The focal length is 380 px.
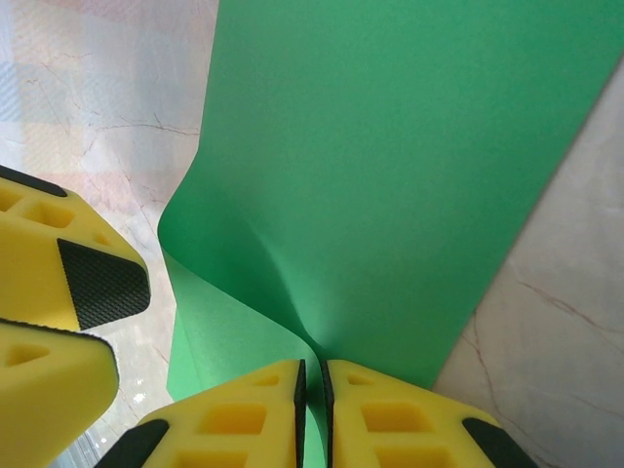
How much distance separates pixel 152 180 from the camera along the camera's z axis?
15.1cm

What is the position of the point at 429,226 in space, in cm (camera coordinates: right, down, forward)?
(2.3, -0.2, 7.2)

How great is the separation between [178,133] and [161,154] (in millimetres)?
16

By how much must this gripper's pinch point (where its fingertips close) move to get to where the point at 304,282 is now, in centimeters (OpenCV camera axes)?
(-0.2, -2.3, 0.4)

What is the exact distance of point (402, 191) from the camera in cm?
7.5

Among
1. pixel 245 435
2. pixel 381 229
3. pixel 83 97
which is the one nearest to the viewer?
pixel 245 435

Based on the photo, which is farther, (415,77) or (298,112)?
(298,112)

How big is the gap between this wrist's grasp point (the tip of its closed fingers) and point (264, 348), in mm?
24

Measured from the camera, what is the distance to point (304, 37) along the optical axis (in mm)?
86

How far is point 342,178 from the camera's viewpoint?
8.5 cm

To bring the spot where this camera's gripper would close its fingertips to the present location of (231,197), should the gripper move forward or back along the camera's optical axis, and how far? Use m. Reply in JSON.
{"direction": "forward", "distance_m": 0.021}

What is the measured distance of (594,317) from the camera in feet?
0.186

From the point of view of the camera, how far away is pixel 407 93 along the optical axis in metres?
0.071

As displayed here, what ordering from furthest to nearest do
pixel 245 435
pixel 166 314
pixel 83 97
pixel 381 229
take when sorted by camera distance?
pixel 83 97 → pixel 166 314 → pixel 381 229 → pixel 245 435

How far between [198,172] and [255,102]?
0.035 meters

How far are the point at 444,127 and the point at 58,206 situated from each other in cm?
10.0

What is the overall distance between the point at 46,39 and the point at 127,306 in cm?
20.0

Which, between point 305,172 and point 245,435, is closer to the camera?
point 245,435

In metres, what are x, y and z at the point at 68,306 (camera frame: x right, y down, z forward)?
(-0.063, 0.019, 0.101)

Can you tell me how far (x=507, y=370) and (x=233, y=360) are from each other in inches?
3.37

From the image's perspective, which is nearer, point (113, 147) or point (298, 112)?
point (298, 112)

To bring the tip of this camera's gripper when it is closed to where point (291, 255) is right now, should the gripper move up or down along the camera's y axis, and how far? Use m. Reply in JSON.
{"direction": "up", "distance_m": 0.030}

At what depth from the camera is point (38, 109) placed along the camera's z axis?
0.251 m

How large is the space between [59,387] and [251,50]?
87 mm

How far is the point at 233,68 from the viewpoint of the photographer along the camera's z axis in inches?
4.16

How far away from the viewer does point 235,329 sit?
122 mm

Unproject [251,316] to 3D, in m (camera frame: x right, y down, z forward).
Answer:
(-0.017, 0.024, 0.115)
